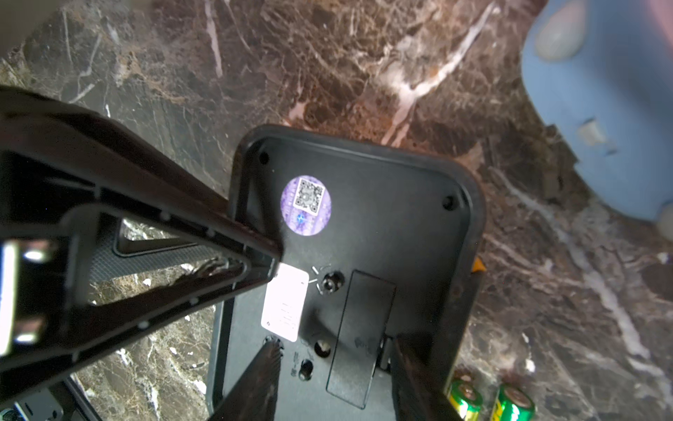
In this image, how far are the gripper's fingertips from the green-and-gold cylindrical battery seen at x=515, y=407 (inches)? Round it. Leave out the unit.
3
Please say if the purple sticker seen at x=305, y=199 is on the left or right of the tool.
left
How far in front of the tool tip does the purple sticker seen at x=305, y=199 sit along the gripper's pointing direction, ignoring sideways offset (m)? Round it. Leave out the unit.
0.03
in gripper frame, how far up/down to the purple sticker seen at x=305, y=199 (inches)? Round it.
up by 2
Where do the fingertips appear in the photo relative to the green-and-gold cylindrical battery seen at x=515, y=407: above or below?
above
